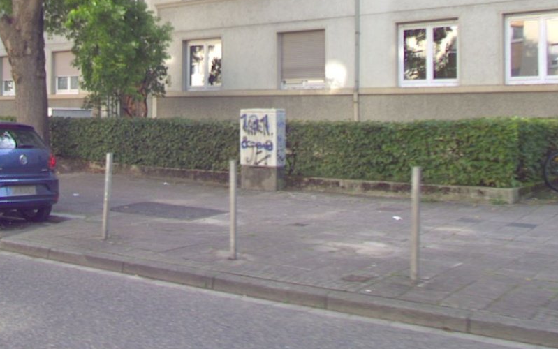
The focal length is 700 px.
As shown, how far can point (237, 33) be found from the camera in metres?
21.6

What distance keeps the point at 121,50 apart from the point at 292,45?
6.91 meters

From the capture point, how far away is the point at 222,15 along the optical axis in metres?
21.8

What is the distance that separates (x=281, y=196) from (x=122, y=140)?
4529mm

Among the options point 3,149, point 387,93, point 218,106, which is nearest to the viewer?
point 3,149

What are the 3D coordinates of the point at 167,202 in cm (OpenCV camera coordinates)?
(-172, 43, 1077)

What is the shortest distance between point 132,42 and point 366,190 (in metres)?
7.15

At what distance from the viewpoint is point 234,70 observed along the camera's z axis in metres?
21.8

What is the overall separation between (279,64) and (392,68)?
3.54 metres

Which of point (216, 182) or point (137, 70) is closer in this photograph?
point (216, 182)

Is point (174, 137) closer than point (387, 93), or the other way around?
point (174, 137)

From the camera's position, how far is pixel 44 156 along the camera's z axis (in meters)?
9.13

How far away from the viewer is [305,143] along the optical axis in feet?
40.6

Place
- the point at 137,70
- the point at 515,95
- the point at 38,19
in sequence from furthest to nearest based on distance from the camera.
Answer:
1. the point at 515,95
2. the point at 137,70
3. the point at 38,19

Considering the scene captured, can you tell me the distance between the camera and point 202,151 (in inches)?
532

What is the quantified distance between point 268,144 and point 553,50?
340 inches

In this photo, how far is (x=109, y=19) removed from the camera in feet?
46.8

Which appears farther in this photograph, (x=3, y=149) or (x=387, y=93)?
(x=387, y=93)

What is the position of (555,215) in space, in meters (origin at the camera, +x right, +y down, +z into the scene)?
(3.39, 0.45, 9.58)

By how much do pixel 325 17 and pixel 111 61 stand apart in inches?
297

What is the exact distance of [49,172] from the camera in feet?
30.5

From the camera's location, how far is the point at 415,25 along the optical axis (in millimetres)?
18944

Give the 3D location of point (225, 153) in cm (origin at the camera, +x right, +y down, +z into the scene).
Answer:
(-103, -38, 1326)
